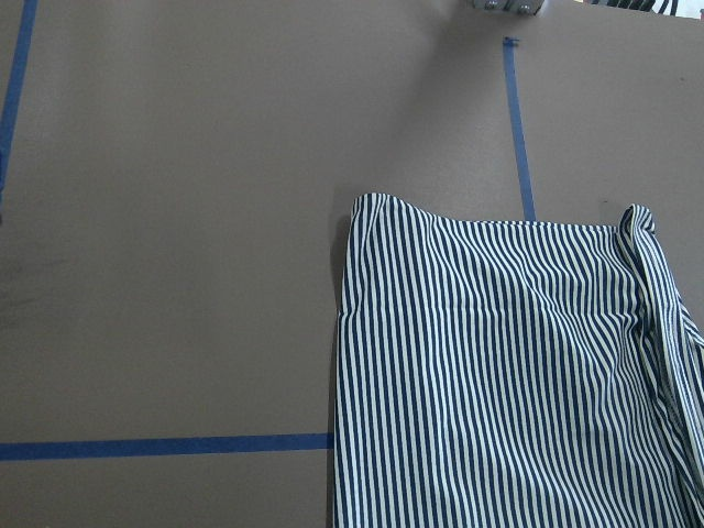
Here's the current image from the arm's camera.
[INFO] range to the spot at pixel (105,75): 38.9 centimeters
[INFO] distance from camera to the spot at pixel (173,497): 31.6 centimeters
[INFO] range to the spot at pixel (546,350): 37.9 centimeters
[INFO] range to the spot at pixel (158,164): 37.7 centimeters
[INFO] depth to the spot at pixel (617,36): 49.6 centimeters
